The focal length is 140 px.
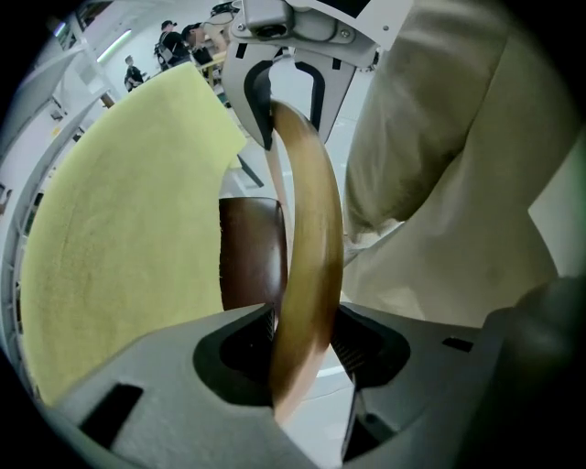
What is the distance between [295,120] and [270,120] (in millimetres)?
36

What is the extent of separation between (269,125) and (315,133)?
0.170 feet

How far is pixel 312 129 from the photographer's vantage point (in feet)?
0.379

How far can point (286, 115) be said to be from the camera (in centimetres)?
11.3

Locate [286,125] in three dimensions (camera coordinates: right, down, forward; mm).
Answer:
(-11, -104, 112)

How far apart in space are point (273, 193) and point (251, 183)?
0.198 metres

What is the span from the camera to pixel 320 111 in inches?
4.14

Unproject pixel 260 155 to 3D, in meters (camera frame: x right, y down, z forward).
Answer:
(-0.315, -0.682, 1.069)

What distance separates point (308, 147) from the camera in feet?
0.333

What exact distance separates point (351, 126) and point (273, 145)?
5.601ft

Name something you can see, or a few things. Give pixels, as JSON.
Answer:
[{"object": "rail", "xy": [311, 228]}]

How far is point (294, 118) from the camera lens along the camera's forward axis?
4.26 inches

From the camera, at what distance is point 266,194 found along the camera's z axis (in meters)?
0.951

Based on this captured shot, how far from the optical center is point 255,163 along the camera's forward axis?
1045 millimetres

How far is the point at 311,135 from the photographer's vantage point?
0.354 ft
